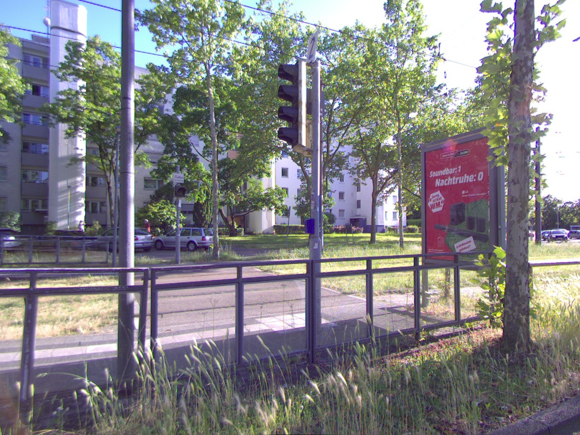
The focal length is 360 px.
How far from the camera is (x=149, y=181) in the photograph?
42014 mm

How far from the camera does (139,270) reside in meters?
10.9

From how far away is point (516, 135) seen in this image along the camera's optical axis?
3518 millimetres

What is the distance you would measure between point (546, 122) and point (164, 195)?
42.5 meters

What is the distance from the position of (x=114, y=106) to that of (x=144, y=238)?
65.7 ft

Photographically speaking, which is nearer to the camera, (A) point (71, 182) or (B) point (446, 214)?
(B) point (446, 214)

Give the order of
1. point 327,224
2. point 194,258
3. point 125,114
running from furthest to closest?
point 327,224
point 194,258
point 125,114

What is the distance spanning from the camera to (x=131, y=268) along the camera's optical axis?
11.4 metres

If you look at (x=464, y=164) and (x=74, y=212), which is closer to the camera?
(x=464, y=164)

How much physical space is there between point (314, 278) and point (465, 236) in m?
4.23

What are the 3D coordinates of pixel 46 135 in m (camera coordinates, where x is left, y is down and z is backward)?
(22.12, -7.21, -33.52)

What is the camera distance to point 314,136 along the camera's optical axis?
479 centimetres

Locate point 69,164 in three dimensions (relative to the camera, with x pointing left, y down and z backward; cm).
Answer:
(2039, -475, -3399)

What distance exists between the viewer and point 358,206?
58157mm

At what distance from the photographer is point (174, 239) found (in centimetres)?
2255

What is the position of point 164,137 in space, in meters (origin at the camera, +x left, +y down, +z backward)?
(10.58, -6.47, -30.61)

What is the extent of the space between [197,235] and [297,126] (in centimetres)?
1841

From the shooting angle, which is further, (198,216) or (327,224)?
(327,224)

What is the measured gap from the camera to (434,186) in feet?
18.7

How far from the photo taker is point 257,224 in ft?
146

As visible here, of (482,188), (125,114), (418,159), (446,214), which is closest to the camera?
(125,114)

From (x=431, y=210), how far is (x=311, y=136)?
242 cm

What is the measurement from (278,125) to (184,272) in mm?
7360
